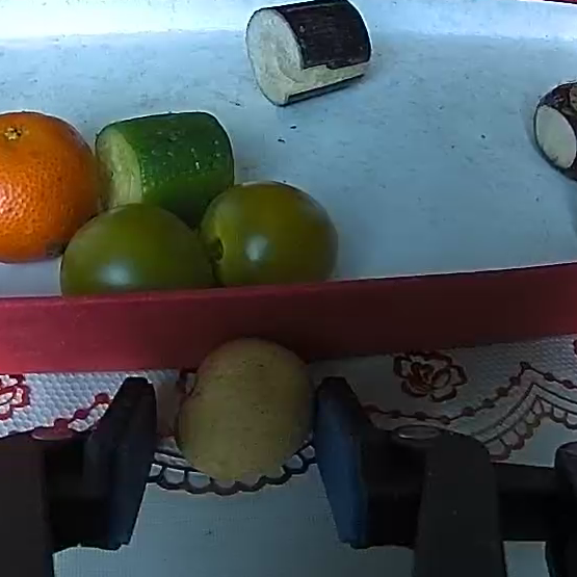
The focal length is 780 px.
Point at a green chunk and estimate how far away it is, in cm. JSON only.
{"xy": [169, 163], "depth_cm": 20.5}
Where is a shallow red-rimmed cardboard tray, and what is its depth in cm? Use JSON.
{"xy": [31, 333], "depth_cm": 16.6}
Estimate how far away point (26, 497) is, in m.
0.083
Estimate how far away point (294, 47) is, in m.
0.262
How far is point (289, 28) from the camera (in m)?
0.261
